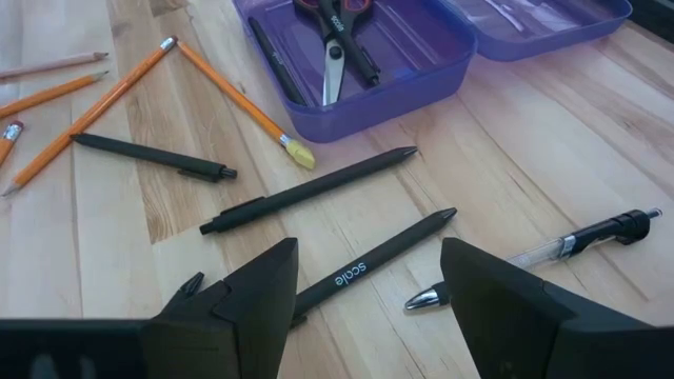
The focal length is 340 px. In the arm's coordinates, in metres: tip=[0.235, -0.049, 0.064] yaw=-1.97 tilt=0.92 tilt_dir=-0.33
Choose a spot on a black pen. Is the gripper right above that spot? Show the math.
Black pen: pixel (362, 271)
Going straight down, the gripper lands at: (373, 310)
Gap right in the picture ≈ -0.004 m
Gap up in the picture ≈ 0.020 m
Picture right, in the arm's axes = (cos(yaw), sin(yaw)) = (cos(-1.97), sin(-1.97)) = (-0.389, -0.921)
Picture up, in the arm's axes = (-sin(yaw), cos(yaw)) = (0.921, -0.389)
Move = gap right × picture right + gap up × picture up = -0.004 × (-0.389, -0.921) + 0.020 × (0.921, -0.389) = (0.020, -0.004) m
Goal = tip + move = (0.235, -0.049) + (0.020, -0.004) = (0.255, -0.053) m
Distance to move = √(0.020² + (-0.004)²) = 0.02040 m
Lined up (within 0.02 m)? 0.02040 ≥ 0.02, so no
